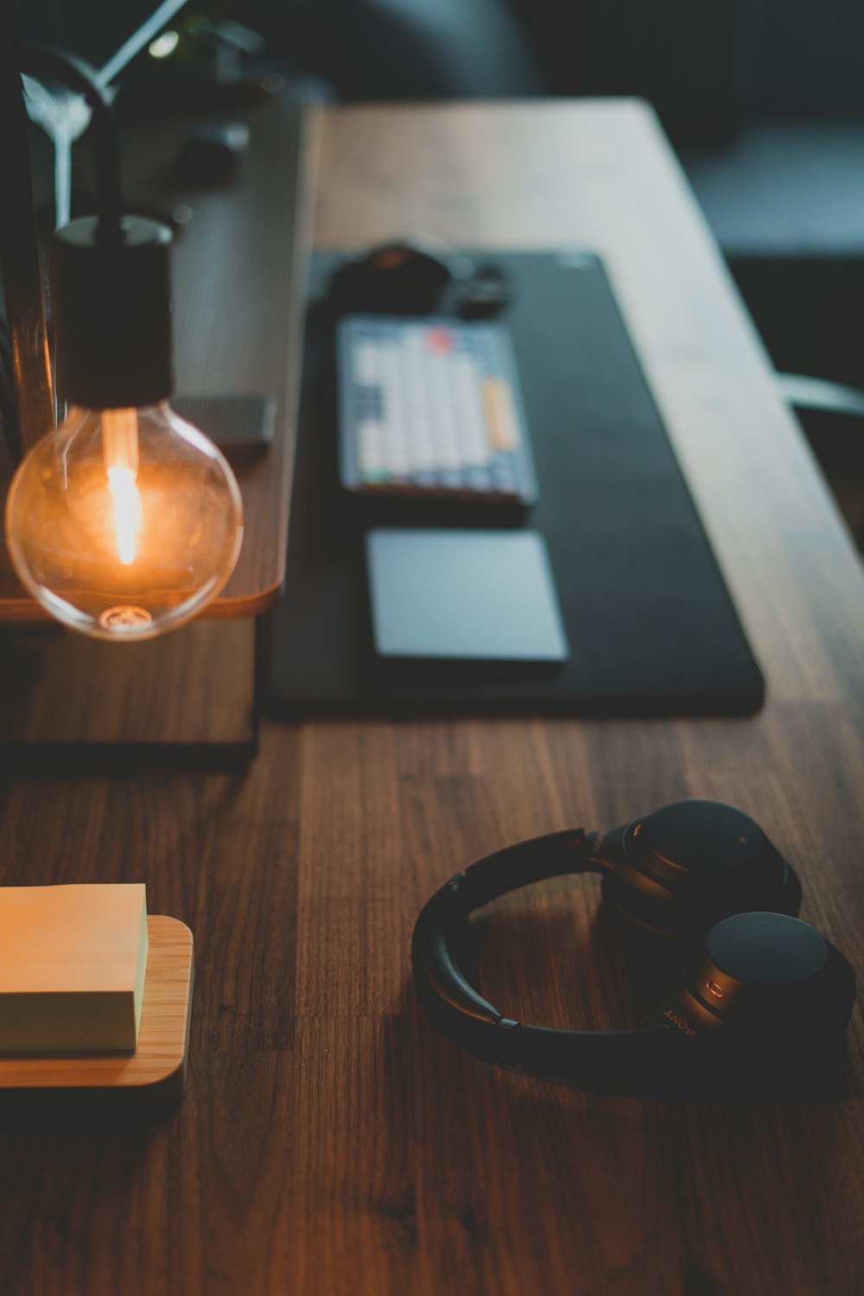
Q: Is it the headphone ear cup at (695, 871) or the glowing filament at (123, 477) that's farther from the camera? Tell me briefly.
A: The headphone ear cup is more distant.
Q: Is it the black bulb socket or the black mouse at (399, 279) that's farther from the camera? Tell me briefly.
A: The black mouse is more distant.
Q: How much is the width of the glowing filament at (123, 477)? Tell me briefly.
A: Approximately 1.1 cm.
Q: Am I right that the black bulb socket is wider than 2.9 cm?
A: yes
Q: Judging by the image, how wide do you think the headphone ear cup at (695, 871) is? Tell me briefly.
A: 8.2 cm
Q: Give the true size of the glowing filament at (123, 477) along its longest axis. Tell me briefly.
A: 5.8 cm or so.
